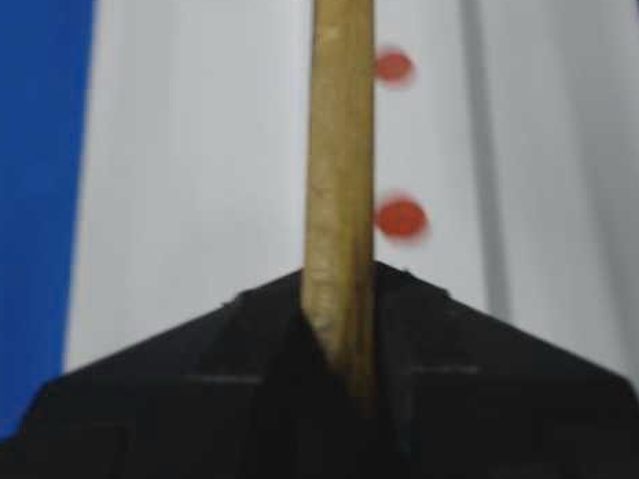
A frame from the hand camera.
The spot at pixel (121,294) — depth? 31.9 cm
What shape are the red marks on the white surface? Round
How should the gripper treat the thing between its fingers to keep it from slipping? Hold it firmly and move slowly
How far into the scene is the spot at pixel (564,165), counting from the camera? 35.1 cm
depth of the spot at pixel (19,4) 36.2 cm
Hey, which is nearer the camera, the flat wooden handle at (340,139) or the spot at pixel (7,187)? the flat wooden handle at (340,139)
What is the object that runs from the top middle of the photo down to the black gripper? A wooden stick or handle
